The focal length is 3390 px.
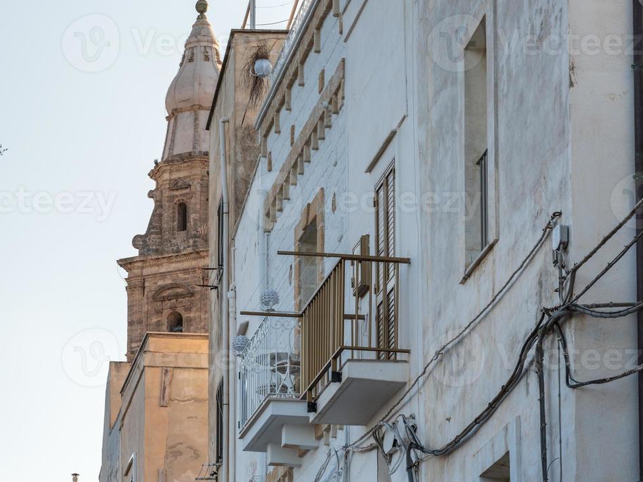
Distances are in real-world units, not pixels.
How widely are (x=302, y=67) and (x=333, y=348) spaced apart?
28.6ft

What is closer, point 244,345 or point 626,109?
point 626,109

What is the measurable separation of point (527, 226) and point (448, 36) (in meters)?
4.46

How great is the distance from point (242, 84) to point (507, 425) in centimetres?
2397

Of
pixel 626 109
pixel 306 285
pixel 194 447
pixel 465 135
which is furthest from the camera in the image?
pixel 194 447

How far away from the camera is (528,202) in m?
21.3

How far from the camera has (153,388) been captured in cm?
6180

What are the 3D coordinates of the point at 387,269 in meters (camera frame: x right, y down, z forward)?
(0.54, 0.24, 27.70)

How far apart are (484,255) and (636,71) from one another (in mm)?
3302

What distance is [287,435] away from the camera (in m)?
32.1

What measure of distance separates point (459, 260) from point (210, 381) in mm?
24302

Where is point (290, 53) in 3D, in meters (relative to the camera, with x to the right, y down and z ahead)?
(-0.34, -2.07, 37.40)

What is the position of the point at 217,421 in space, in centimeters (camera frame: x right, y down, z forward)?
(-144, 249, 4684)

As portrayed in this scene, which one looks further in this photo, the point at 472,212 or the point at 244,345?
the point at 244,345

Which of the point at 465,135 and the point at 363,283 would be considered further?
the point at 363,283

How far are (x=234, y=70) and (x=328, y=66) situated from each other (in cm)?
1170

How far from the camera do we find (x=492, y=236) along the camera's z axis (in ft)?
74.9

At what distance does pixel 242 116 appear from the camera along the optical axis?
45448mm

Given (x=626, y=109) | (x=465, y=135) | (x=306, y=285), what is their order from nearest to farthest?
(x=626, y=109)
(x=465, y=135)
(x=306, y=285)

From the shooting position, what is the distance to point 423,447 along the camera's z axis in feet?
84.1

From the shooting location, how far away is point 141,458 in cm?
6193

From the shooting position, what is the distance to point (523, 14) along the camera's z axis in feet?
72.0

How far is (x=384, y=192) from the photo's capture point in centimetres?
2898
